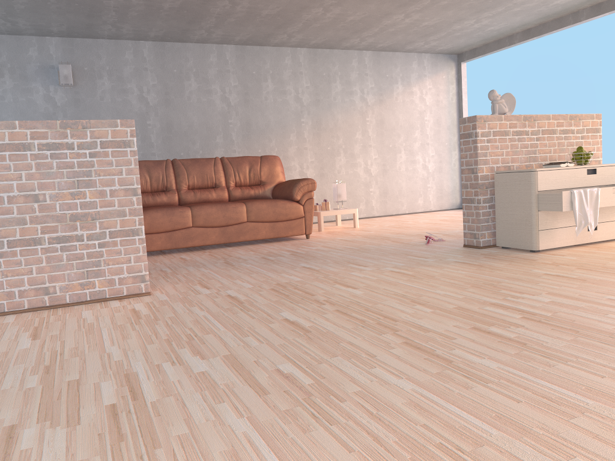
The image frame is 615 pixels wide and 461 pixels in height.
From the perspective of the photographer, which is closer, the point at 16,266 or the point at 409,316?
the point at 409,316

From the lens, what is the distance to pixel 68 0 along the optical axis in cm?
504

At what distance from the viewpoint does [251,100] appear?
23.6 ft

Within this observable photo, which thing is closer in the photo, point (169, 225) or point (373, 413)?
point (373, 413)

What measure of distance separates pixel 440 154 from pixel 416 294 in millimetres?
6084

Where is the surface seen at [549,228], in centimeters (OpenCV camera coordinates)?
(179, -2, 392)

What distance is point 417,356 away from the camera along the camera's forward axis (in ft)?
6.12

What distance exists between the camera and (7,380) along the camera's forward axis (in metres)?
1.88

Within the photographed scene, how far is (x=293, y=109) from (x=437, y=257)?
4103 mm

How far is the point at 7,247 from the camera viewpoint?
292cm

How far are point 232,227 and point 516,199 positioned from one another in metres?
2.72

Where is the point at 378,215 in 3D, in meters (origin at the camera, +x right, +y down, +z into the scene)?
(1.08, -0.22, 8.10)

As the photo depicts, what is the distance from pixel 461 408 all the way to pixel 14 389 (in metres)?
1.44

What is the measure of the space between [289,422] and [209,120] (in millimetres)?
6019

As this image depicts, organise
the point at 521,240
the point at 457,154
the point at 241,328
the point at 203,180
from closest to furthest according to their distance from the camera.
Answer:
1. the point at 241,328
2. the point at 521,240
3. the point at 203,180
4. the point at 457,154

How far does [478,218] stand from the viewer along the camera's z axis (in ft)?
13.9

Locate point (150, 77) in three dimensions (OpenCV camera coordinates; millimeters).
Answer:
(-1960, -1915, 6645)

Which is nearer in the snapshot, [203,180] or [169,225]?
[169,225]

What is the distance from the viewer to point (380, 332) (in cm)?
218

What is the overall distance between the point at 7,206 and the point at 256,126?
15.1 ft

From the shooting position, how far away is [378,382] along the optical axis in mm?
1655

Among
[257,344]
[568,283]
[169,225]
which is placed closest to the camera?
[257,344]

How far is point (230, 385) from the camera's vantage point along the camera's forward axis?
1.71 m
